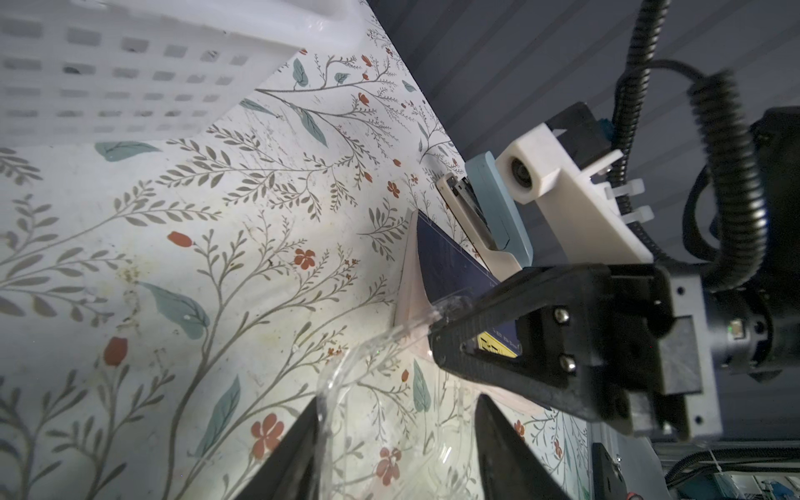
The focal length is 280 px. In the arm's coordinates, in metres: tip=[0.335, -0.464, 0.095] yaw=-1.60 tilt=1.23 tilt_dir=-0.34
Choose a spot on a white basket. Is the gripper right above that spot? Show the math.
White basket: at (106, 75)
Spot straight below the gripper: (300, 429)
Gap right in the image: about -0.113 m
Gap up in the image: about 0.078 m
Image right, in the arm's axes = (cos(yaw), sin(yaw)) = (cos(-1.60), sin(-1.60)) = (-0.029, -1.000)
Image up, in the arm's axes = (-sin(yaw), cos(yaw)) = (1.000, -0.029)
Move = gap right * image right + gap up * image up = -0.113 * (-0.029, -1.000) + 0.078 * (1.000, -0.029) = (0.081, 0.111) m
Goal = tip + move = (0.335, -0.464) + (0.081, 0.111) = (0.416, -0.353) m
Length of the move = sqrt(0.081^2 + 0.111^2) = 0.137 m
Lined up (within 0.02 m)? 0.137 >= 0.02, so no
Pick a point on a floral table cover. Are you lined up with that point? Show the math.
Floral table cover: at (201, 261)
Spot straight below the gripper: (300, 429)
Gap right in the image: about -0.068 m
Gap up in the image: about 0.062 m
Image right, in the arm's axes = (cos(yaw), sin(yaw)) = (cos(-1.60), sin(-1.60)) = (-0.029, -1.000)
Image up, in the arm's axes = (-sin(yaw), cos(yaw)) = (1.000, -0.029)
Move = gap right * image right + gap up * image up = -0.068 * (-0.029, -1.000) + 0.062 * (1.000, -0.029) = (0.064, 0.066) m
Goal = tip + move = (0.335, -0.464) + (0.064, 0.066) = (0.399, -0.398) m
Length of the move = sqrt(0.064^2 + 0.066^2) = 0.092 m
Lined up (within 0.02 m)? 0.092 >= 0.02, so no
